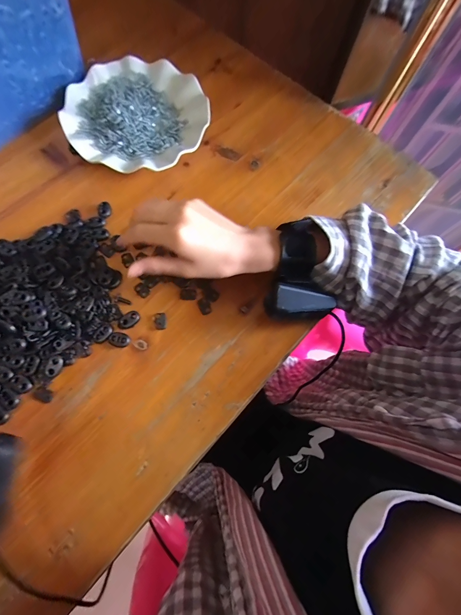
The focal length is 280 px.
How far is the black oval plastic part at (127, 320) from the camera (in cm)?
29.9
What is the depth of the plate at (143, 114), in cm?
37.5
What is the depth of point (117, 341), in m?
0.291
